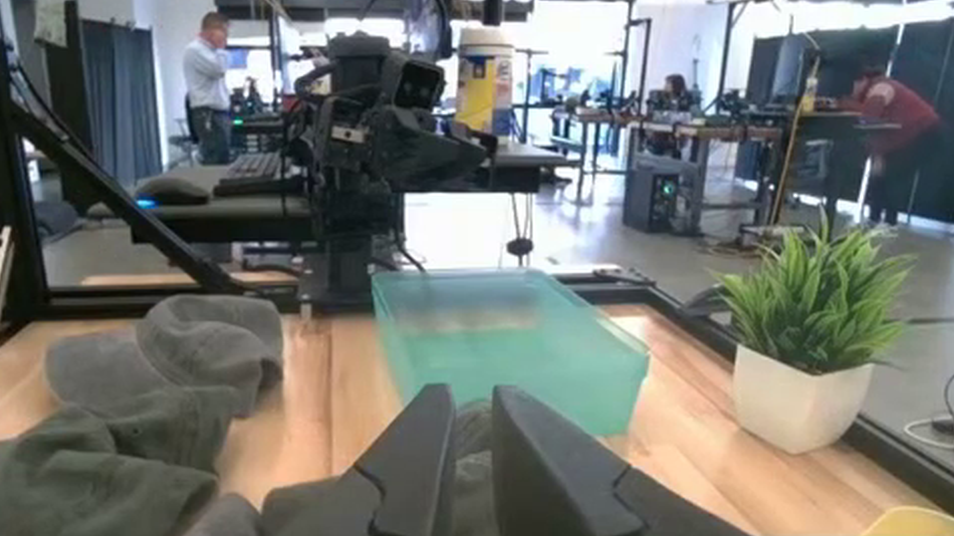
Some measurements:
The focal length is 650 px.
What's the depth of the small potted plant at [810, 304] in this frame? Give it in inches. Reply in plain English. From the viewpoint of this photo, the small potted plant at [810, 304] is 17.6 inches away.
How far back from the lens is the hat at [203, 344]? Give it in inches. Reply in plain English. Along the camera's viewing axis, the hat at [203, 344] is 19.2 inches out.
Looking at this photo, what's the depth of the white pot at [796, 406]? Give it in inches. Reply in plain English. The estimated depth of the white pot at [796, 406] from the camera is 18.1 inches.
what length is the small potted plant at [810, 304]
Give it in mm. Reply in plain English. Tip to tip, the small potted plant at [810, 304] measures about 153 millimetres.
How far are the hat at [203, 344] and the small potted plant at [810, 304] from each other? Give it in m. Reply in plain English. The 3D distance between the hat at [203, 344] and the small potted plant at [810, 304] comes to 0.436 metres.
